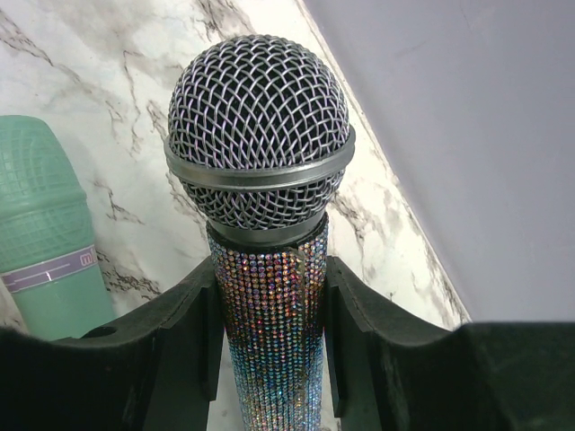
- Work out how far the spot at (163, 369) is from the spot at (235, 145). Use cm.
- 5.1 centimetres.
- Estimate the camera's range to the spot at (526, 161). Use cm.
- 27.8 centimetres.
- how far away is the spot at (235, 145) from the camera in this shot
Use cm.
- 8.2 centimetres.
- Estimate the real-world distance between the spot at (128, 230) and the spot at (57, 239). Use cm.
- 5.3 centimetres.
- Which object lies further away from the lens, the spot at (57, 239) or the spot at (452, 233)?
- The spot at (452, 233).
- Looking at this photo, would you say the spot at (128, 230) is nearer to the camera than the spot at (163, 369)?
- No.
